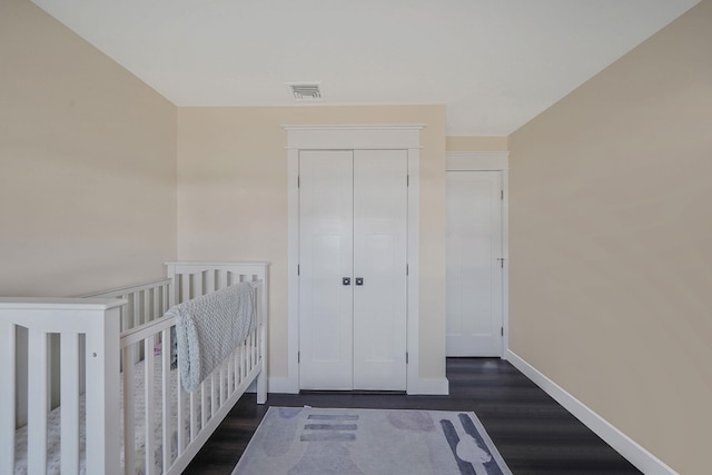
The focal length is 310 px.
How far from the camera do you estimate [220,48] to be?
5.68 ft

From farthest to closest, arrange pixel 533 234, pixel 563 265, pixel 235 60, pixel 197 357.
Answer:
pixel 533 234 → pixel 563 265 → pixel 235 60 → pixel 197 357

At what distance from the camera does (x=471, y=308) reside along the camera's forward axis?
3.13 meters

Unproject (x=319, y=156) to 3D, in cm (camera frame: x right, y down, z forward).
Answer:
(-28, -63, 245)

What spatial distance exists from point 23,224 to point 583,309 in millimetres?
3083

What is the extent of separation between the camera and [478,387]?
8.24ft

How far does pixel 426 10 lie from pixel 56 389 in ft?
8.34

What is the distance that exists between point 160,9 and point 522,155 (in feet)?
9.14

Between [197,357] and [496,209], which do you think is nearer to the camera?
[197,357]

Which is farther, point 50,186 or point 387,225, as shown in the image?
point 387,225

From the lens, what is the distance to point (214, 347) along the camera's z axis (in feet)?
4.98

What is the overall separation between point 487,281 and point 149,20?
10.4 feet

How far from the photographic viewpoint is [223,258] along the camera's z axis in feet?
8.13

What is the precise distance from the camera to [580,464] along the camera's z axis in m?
1.66

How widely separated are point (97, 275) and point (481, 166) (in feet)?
10.3

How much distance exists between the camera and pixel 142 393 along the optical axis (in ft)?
5.15

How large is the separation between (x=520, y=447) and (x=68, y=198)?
9.09 ft

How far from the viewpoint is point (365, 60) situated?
72.1 inches

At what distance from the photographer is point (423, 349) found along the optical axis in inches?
95.1

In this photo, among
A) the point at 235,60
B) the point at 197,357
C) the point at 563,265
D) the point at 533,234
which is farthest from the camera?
the point at 533,234

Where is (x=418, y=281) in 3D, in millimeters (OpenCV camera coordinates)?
(481, 341, 2410)

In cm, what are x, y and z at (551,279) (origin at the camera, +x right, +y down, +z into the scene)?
(149, 32, 240)

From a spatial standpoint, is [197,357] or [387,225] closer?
[197,357]
